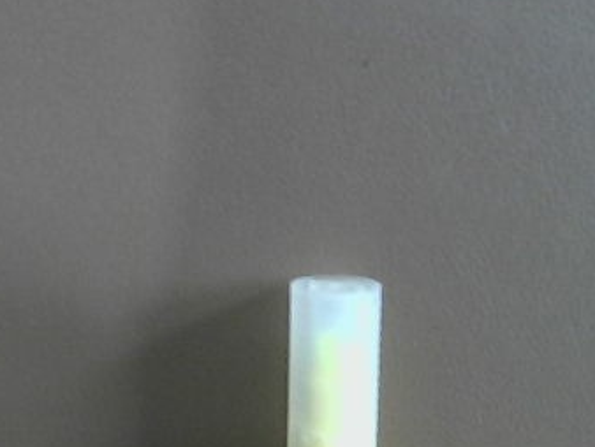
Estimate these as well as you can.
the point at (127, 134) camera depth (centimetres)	14.1
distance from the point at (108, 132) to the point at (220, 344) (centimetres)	4.3
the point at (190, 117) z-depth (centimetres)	14.2
